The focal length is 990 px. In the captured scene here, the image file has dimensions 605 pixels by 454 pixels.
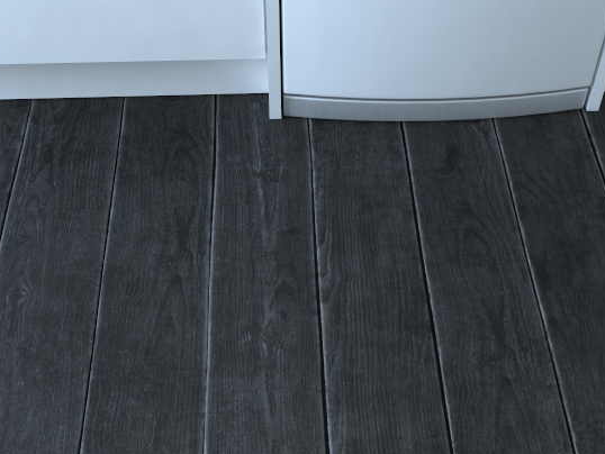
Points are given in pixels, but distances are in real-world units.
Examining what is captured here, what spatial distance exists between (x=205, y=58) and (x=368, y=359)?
24.0 inches

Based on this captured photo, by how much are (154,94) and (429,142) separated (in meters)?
0.53

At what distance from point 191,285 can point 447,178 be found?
1.62 feet

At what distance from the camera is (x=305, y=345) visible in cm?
152

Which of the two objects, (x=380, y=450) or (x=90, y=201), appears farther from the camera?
(x=90, y=201)

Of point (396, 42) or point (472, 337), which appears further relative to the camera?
point (396, 42)

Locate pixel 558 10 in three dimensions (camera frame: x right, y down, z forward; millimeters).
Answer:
(436, -369, 1657)

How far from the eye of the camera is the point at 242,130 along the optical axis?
1.83 meters

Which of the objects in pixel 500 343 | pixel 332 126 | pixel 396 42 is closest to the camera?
pixel 500 343

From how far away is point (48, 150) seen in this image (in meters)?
1.79

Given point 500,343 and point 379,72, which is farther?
point 379,72

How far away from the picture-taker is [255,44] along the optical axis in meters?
1.71

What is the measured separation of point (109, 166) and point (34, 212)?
156 mm

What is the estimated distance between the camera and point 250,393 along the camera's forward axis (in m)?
1.46

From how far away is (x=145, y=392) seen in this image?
1.47 meters

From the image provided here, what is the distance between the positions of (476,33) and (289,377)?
0.67 m

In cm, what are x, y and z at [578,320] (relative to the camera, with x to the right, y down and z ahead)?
(43, 15, 155)

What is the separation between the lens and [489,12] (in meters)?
1.64

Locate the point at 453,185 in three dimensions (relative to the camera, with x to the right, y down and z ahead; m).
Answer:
(0.27, -0.07, 1.73)

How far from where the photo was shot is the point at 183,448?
141 cm

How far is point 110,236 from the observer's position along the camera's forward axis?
5.44ft

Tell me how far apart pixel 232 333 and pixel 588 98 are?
827 millimetres

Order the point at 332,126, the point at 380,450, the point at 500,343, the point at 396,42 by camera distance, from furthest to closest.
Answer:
the point at 332,126 → the point at 396,42 → the point at 500,343 → the point at 380,450
